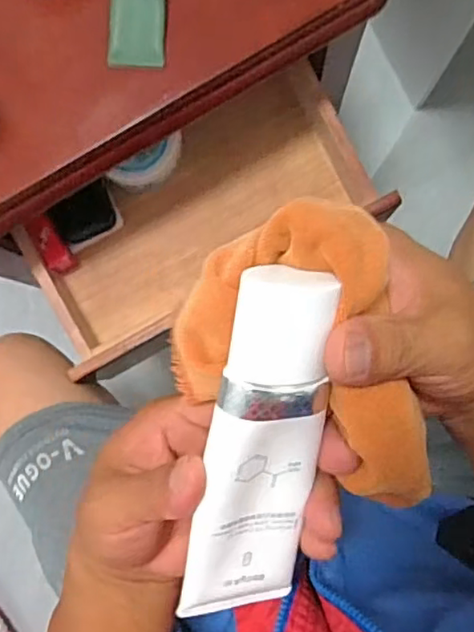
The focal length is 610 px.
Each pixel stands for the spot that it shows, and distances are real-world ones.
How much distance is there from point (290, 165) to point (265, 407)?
0.507m

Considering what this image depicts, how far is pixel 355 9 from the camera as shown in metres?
0.527

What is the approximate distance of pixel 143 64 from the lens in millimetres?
523

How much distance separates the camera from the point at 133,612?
1.034 ft

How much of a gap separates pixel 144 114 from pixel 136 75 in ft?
0.104

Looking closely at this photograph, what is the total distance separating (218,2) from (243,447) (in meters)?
0.414

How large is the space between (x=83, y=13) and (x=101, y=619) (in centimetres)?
46.9

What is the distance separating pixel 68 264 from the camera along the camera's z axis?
678 mm

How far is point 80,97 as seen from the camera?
1.756ft

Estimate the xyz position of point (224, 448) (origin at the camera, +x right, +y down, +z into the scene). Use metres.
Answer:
(-0.005, 0.054, 0.242)

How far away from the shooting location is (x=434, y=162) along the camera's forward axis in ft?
3.462

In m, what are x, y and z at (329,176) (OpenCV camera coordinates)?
(0.101, -0.149, 0.688)

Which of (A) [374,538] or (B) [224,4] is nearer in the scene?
(A) [374,538]

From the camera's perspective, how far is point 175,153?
0.686m

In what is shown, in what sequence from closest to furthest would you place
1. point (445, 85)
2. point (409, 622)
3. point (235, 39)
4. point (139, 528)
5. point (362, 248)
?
point (362, 248)
point (139, 528)
point (409, 622)
point (235, 39)
point (445, 85)

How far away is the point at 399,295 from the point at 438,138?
87.0cm

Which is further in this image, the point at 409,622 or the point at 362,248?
the point at 409,622

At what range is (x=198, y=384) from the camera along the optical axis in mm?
262

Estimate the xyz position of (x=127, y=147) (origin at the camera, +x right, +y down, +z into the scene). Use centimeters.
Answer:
(-9.2, -13.9, 53.4)

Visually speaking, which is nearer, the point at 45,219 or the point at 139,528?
the point at 139,528

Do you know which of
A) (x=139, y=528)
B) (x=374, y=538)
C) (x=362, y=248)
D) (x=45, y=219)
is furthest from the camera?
(x=45, y=219)

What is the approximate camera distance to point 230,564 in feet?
0.897

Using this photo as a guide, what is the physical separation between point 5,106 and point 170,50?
146 millimetres
